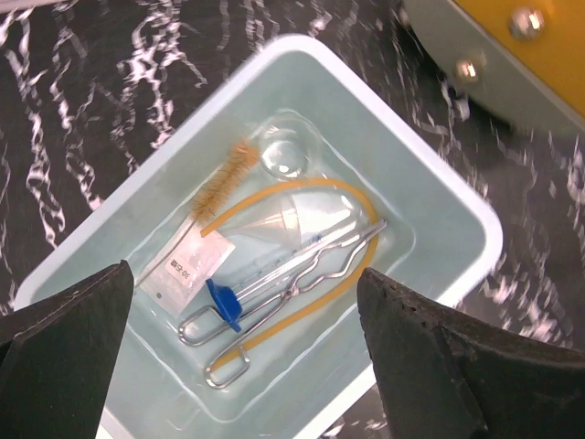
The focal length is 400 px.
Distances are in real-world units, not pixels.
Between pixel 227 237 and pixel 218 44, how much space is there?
0.204m

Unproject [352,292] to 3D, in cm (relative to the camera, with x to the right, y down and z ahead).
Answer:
(5.8, 7.2, 39.8)

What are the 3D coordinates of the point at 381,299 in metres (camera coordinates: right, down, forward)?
(0.027, 0.024, 0.124)

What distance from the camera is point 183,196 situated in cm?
35.1

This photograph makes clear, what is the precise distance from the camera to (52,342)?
83mm

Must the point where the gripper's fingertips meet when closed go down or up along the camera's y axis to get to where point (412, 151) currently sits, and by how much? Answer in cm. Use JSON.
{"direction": "up", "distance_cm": 6.4}

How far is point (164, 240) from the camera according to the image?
377mm

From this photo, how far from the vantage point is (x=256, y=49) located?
413 mm

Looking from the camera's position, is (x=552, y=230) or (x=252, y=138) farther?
(x=552, y=230)

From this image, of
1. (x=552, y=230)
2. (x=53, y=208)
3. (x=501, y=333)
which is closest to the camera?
(x=501, y=333)

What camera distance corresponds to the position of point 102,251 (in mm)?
299

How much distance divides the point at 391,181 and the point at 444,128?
13.1cm

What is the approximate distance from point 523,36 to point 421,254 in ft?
0.578

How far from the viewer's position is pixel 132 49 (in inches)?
16.00

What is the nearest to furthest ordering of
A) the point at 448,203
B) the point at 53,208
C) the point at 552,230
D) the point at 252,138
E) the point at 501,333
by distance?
the point at 501,333
the point at 448,203
the point at 252,138
the point at 53,208
the point at 552,230

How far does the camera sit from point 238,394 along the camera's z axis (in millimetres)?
390

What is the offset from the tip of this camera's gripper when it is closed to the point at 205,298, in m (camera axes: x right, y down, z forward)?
(-0.070, 0.061, 0.246)

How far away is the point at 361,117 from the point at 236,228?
0.176 meters

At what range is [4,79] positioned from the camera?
1.307 ft

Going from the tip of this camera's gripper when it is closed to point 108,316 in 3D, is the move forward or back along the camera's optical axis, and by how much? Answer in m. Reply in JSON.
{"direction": "back", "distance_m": 0.030}

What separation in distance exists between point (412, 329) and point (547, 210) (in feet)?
1.288

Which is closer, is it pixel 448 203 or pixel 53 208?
pixel 448 203

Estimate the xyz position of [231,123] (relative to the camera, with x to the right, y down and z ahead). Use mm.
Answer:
(-48, -75, 309)

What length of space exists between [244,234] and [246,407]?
0.166m

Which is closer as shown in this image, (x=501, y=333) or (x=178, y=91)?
(x=501, y=333)

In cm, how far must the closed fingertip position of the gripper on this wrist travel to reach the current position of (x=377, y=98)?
17.3

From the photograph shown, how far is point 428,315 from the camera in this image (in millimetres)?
97
